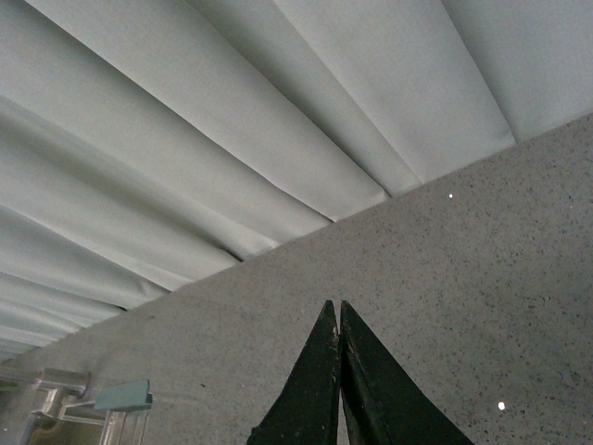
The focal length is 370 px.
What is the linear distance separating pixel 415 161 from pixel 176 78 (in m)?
0.238

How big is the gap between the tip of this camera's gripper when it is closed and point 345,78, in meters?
0.231

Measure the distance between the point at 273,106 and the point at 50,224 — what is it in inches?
14.15

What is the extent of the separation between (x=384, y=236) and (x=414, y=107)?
15.3 cm

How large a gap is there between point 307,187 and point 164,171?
0.154 meters

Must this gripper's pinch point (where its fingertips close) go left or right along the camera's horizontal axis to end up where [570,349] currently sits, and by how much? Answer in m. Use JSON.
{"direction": "right", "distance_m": 0.187}

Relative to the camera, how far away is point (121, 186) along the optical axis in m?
0.476

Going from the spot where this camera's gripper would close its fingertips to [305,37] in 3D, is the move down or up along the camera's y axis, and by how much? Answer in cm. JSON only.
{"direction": "up", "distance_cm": 15.5}

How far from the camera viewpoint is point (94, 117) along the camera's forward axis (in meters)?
0.332

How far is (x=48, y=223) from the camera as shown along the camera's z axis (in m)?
0.485

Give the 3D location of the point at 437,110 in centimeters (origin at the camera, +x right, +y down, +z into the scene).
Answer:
(12.2, -10.1, 31.8)

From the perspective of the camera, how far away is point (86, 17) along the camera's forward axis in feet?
0.796

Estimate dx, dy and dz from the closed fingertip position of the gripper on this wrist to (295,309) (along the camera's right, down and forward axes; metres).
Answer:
(-0.010, 0.080, 0.358)

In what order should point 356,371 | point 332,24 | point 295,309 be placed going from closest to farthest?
point 356,371
point 332,24
point 295,309

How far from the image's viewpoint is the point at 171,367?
580 mm

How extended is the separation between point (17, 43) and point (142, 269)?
39.8cm

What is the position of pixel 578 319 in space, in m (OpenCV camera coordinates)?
(0.205, 0.067, 0.265)

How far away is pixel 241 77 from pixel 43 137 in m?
0.266

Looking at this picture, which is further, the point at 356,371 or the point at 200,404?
the point at 200,404

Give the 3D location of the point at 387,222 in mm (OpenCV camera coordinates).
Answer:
(103, -6, 421)

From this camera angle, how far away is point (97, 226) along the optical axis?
488mm

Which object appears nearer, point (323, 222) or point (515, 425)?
point (515, 425)

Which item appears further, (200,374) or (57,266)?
(57,266)

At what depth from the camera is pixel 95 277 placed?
64.7 centimetres

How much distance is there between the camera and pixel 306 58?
303 millimetres

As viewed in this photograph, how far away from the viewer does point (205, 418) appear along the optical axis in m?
0.481

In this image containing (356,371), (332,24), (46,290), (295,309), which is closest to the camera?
(356,371)
